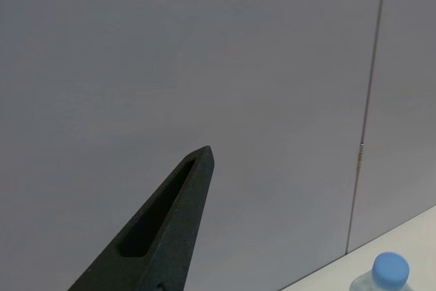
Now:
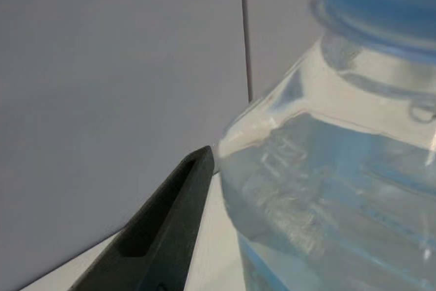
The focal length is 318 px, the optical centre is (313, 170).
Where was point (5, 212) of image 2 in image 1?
[261, 276]
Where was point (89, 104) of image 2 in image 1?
[294, 243]
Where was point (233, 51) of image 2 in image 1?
[343, 219]
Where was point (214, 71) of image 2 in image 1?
[335, 226]
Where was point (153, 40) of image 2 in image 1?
[318, 221]
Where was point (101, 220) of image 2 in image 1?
[281, 281]
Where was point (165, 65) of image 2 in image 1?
[319, 228]
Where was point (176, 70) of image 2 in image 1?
[322, 229]
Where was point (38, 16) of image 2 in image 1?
[292, 223]
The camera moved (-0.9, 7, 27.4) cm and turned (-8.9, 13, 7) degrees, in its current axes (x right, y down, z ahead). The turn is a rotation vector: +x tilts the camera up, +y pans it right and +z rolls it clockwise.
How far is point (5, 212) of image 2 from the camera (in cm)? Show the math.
Match in image 1: (261, 276)
Lens distortion: small
Without the rotation = (261, 276) rotated by (8.9, -13, -7) degrees = (198, 238)
Disparity in x = 198 - 5 = 193 px
Pixels from centre = 198 - 313 = -115 px
Depth = (focal length * move right - pixels from centre * move ahead) / disparity = (318 * (-0.9) - (-115) * 27.4) / 193 = (-286.2 - (-3151)) / 193 = 2864.8 / 193 = 14.8 cm
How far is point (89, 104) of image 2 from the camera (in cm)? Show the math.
Match in image 1: (294, 243)
Lens distortion: small
Without the rotation = (294, 243) rotated by (8.9, -13, -7) degrees = (227, 200)
Disparity in x = 227 - 89 = 138 px
Pixels from centre = 227 - 313 = -86 px
Depth = (focal length * move right - pixels from centre * move ahead) / disparity = (318 * (-0.9) - (-86) * 27.4) / 138 = (-286.2 - (-2356.4)) / 138 = 2070.2 / 138 = 15.0 cm
